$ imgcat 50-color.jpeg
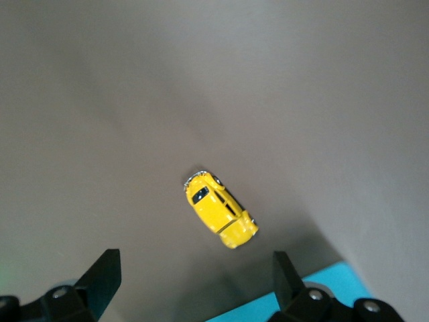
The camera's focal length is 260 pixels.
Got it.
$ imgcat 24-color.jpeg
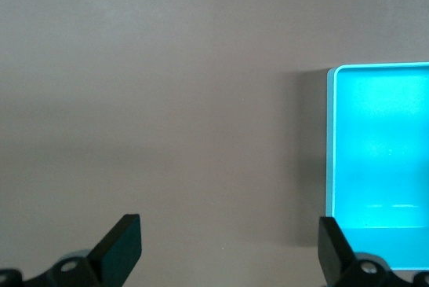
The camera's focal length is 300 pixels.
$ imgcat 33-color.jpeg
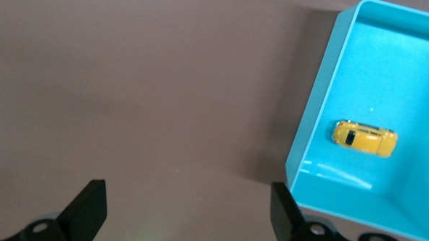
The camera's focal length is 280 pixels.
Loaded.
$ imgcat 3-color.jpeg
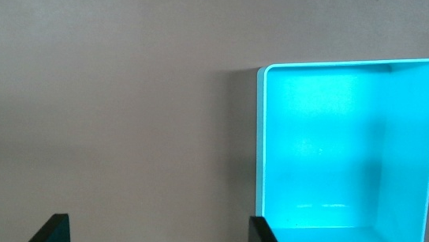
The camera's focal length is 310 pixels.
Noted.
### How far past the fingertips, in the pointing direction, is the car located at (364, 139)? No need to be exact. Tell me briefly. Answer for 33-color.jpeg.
About 0.30 m along the axis.

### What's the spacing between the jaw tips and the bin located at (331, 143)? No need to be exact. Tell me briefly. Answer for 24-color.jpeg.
0.32 m from the fingertips.

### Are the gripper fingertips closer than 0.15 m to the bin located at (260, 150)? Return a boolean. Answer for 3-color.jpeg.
False

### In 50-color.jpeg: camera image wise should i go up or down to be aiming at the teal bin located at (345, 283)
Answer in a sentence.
Shift down, then it points at the teal bin located at (345, 283).

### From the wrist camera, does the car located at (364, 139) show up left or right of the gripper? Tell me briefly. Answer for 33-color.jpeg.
From what I can see, right.

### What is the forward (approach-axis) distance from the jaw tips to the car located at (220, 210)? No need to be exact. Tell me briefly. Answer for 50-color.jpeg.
About 0.15 m along the axis.

